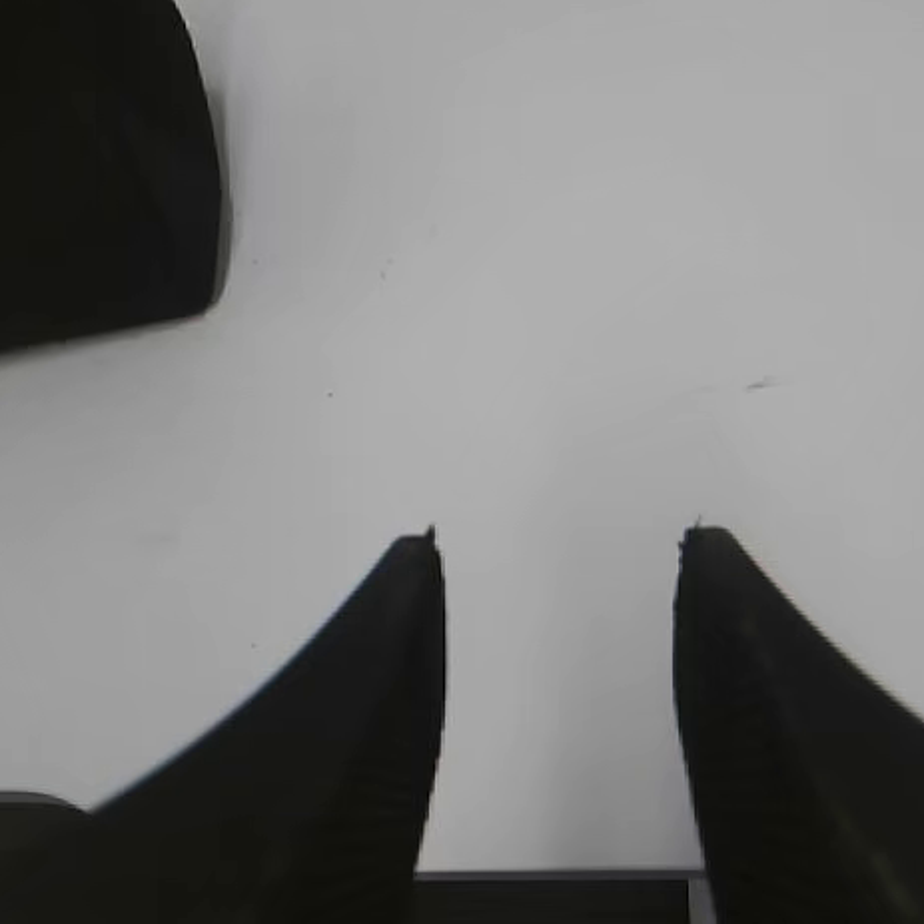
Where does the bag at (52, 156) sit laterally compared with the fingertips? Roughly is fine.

Left 17 cm.

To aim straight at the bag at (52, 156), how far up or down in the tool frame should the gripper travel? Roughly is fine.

Up 1 cm.

